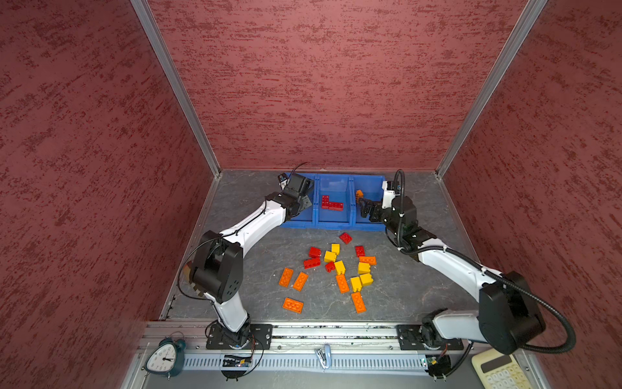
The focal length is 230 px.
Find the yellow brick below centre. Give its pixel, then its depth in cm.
(340, 268), 88.6 cm
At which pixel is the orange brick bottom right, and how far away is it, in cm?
(360, 306), 81.7 cm
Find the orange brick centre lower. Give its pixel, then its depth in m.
(344, 288), 0.858 m
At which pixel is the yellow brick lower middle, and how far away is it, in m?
(355, 282), 0.851 m
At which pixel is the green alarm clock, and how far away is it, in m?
(169, 351), 0.700 m
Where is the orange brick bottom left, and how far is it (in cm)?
(288, 303), 81.9 cm
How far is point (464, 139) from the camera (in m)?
1.078
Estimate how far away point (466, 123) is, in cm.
101.8
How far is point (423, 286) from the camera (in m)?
0.871
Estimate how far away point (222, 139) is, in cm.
112.6
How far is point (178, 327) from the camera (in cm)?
79.3
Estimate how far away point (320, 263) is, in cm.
91.7
